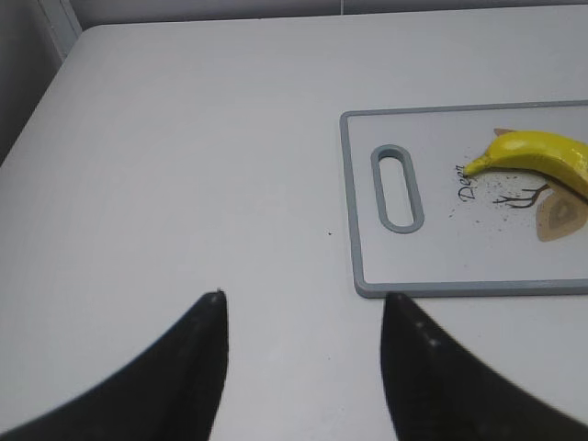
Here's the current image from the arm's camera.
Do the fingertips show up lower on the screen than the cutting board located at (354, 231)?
yes
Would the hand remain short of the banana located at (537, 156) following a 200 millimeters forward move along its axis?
yes
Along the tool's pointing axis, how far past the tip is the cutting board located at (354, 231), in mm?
271
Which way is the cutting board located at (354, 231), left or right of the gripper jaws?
right
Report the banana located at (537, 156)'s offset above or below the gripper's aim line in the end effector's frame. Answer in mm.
30 down
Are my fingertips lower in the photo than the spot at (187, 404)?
no
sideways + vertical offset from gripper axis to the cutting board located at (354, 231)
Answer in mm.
48 right, 90 down
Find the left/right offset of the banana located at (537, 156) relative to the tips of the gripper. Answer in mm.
216 right
